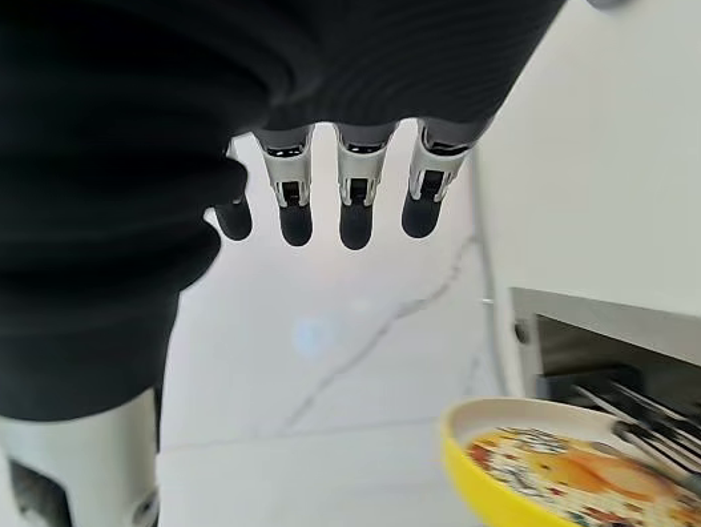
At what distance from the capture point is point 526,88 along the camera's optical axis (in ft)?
1.346

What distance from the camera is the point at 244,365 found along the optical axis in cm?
64.0

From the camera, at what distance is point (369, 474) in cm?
63.0

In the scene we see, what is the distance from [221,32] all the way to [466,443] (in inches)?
11.14

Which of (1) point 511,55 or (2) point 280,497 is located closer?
(1) point 511,55

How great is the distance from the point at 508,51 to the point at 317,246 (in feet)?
1.799

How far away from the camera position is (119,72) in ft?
0.144

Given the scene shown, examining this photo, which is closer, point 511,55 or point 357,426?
point 511,55

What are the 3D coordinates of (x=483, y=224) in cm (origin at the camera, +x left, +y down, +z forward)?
(-17.9, -5.1, 59.8)

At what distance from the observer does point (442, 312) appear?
1.994ft

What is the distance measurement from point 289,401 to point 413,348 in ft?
0.682

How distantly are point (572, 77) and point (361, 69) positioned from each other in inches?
11.76

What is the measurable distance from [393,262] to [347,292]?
7.8 centimetres

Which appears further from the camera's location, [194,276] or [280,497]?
[280,497]

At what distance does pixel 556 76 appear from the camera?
1.122 ft

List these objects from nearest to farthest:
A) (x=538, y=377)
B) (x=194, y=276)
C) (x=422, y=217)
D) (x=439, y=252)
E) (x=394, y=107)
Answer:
(x=194, y=276), (x=394, y=107), (x=422, y=217), (x=538, y=377), (x=439, y=252)

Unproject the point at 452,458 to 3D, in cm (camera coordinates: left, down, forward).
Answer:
(-6.2, 11.9, 25.5)

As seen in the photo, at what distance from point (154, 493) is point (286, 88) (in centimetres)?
7.6

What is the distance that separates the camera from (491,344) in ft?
1.977

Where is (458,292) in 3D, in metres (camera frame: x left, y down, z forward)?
(-0.149, 0.042, 0.604)

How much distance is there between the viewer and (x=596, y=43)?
0.912 ft

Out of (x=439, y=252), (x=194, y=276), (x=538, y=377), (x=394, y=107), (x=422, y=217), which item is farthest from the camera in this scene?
(x=439, y=252)

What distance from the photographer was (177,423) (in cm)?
65.3
